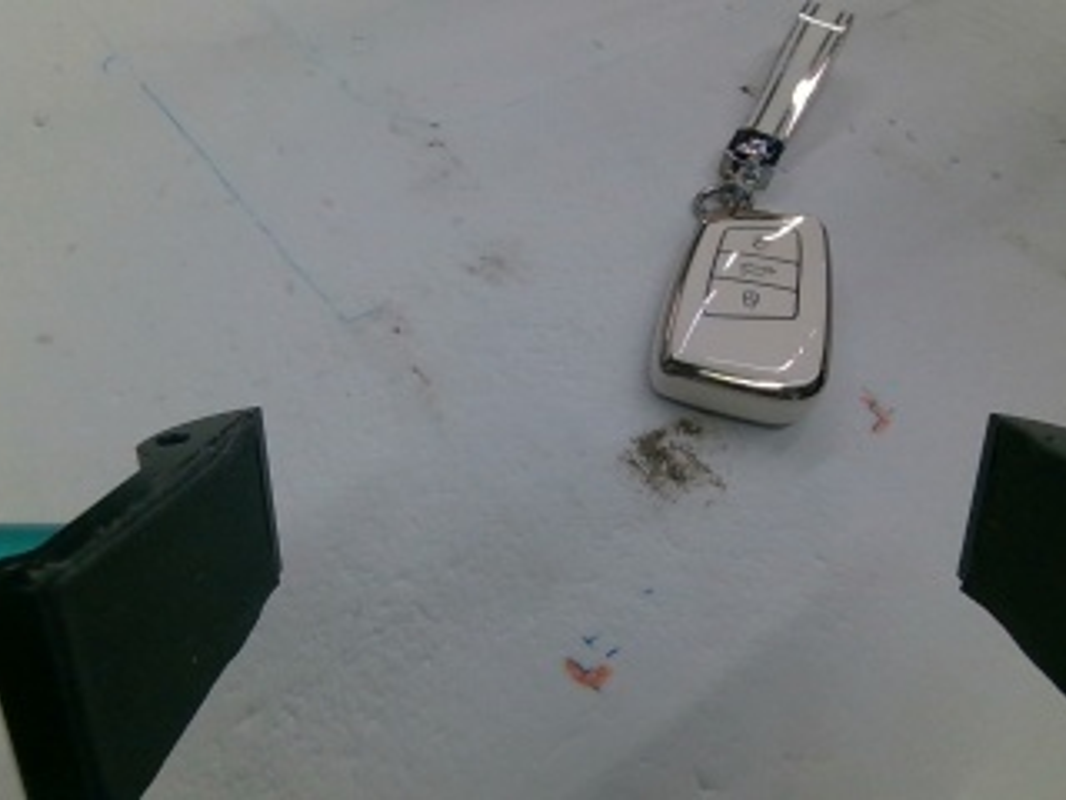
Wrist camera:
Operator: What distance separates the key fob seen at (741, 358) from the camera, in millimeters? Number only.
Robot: 169
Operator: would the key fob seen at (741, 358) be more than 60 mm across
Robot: No
